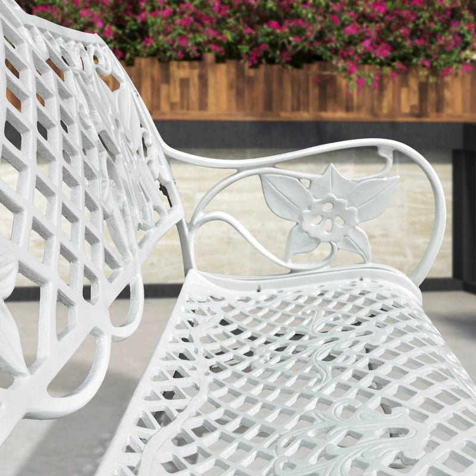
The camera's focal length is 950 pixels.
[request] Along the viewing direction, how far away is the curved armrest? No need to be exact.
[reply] About 5 ft
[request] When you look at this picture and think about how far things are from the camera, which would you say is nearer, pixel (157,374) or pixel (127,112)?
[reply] Pixel (157,374)
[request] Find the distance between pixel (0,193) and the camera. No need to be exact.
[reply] About 3 ft
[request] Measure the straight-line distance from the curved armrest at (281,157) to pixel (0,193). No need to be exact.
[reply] About 2 ft
